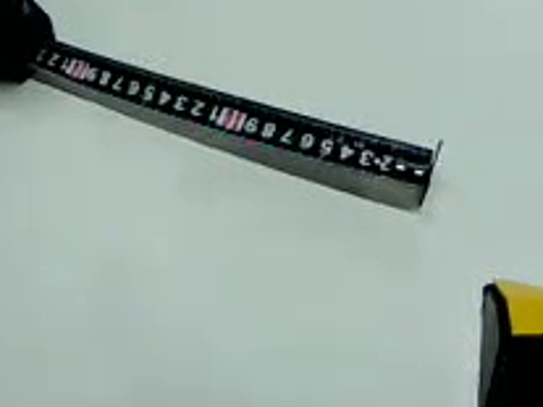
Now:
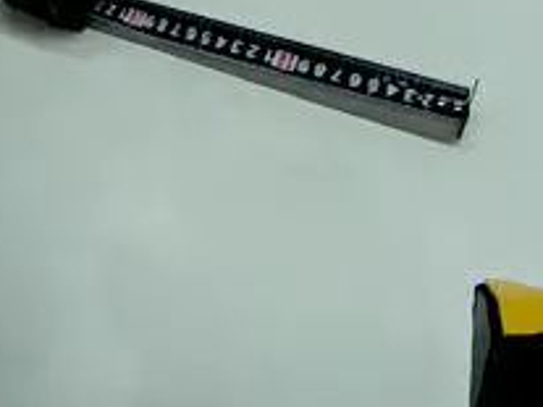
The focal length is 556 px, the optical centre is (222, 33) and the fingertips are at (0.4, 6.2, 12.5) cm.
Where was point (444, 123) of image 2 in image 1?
[403, 190]
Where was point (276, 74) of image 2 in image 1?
[223, 135]
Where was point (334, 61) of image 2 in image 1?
[284, 120]
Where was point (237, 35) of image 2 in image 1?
[181, 90]
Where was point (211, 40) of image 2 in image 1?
[154, 96]
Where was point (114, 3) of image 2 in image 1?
[56, 53]
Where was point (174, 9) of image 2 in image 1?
[117, 61]
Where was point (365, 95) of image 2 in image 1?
[318, 159]
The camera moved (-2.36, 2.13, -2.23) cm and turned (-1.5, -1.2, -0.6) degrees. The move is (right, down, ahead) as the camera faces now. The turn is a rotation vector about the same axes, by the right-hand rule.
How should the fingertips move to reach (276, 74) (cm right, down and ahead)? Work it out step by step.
Same point in image 1: (223, 135)
Lens distortion: small
Corrected for the turn = (223, 135) rotated by (1.5, 1.2, 0.6) degrees = (234, 120)
Parallax in y = 120 - 74 = 46 px
Pixels from centre = 120 - 33 = 87 px
Depth = (focal length * move down - pixels from centre * move ahead) / parallax = (556 * 2.13 - 87 * (-2.23)) / 46 = (1184.28 - (-194.01)) / 46 = 1378.29 / 46 = 30.0 cm
Right of the camera = (x - centre x) * depth / focal length = (276 - 222) * 30.0 / 556 = 2.9 cm
Down from the camera = (y - centre y) * depth / focal length = (74 - 33) * 30.0 / 556 = 2.2 cm
From the fingertips = (right, down, depth) - fingertips = (2.9, 2.2, 30.0) - (0.4, 6.2, 12.5) = (2.5, -4.0, 17.5) cm
Would closing now pinch that exact spot? no
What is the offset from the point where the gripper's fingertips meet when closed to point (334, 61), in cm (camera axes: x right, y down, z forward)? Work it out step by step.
Same point in image 1: (284, 120)
Lens distortion: small
Corrected for the turn = (284, 120) rotated by (1.5, 1.2, 0.6) degrees = (295, 106)
Parallax in y = 106 - 61 = 45 px
Pixels from centre = 106 - 33 = 73 px
Depth = (focal length * move down - pixels from centre * move ahead) / parallax = (556 * 2.13 - 73 * (-2.23)) / 45 = (1184.28 - (-162.79)) / 45 = 1347.07 / 45 = 29.9 cm
Right of the camera = (x - centre x) * depth / focal length = (334 - 222) * 29.9 / 556 = 6.0 cm
Down from the camera = (y - centre y) * depth / focal length = (61 - 33) * 29.9 / 556 = 1.5 cm
From the fingertips = (right, down, depth) - fingertips = (6.0, 1.5, 29.9) - (0.4, 6.2, 12.5) = (5.6, -4.7, 17.4) cm
Would closing now pinch that exact spot? no
